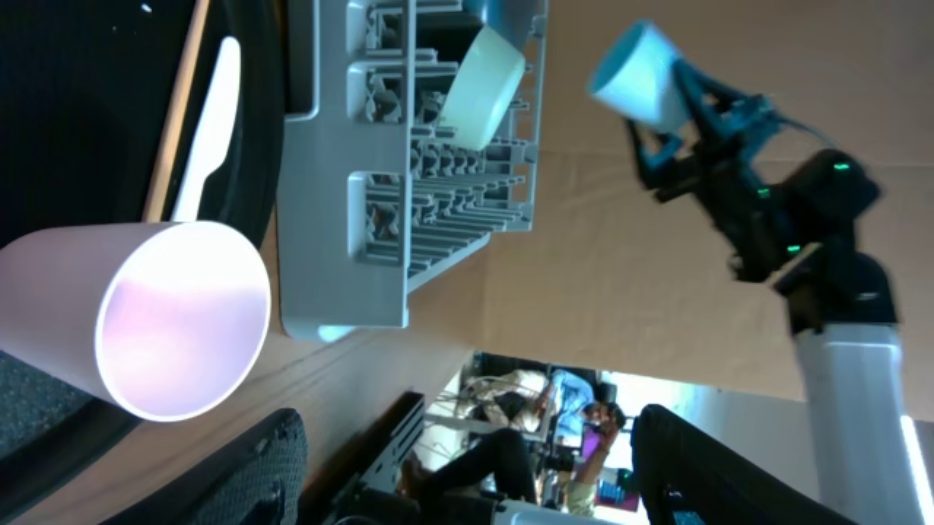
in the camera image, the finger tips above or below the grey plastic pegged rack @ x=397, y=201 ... Below.
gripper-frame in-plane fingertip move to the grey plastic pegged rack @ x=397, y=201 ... Left by 5.1 cm / down by 3.5 cm.
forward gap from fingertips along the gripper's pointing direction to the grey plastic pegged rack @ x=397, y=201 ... 24.5 cm.
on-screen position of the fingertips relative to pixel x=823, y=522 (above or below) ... Above.
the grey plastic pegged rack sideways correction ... Left by 5.1 cm.
